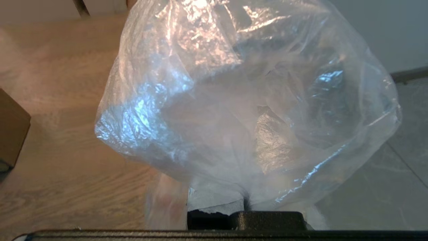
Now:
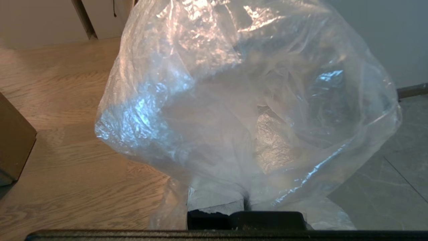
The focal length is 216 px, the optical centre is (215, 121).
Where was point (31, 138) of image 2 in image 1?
[26, 123]
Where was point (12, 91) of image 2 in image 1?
[2, 73]
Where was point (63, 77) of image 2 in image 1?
[55, 58]
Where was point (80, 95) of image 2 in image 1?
[74, 77]
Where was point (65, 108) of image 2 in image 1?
[58, 91]
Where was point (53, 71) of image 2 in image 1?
[44, 51]
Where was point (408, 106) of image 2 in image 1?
[415, 89]
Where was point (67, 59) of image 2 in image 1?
[58, 38]
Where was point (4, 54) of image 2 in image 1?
out of view
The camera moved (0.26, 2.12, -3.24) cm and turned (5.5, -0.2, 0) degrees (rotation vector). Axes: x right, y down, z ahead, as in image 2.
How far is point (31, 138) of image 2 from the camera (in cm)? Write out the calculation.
In image 1: (26, 123)
Lens distortion: small
Without the rotation = (26, 123) rotated by (-5.5, 0.2, 0) degrees = (26, 144)
Parallax in y = 144 − 138 = 6 px, too small to triangulate
Depth by eye ≈ 100.8 cm
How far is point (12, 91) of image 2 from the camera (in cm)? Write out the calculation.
In image 1: (2, 73)
Lens distortion: small
Without the rotation = (2, 73) rotated by (-5.5, 0.2, 0) degrees = (7, 94)
Parallax in x = 7 − 12 = -5 px, too small to triangulate
Depth by eye ≈ 132.1 cm
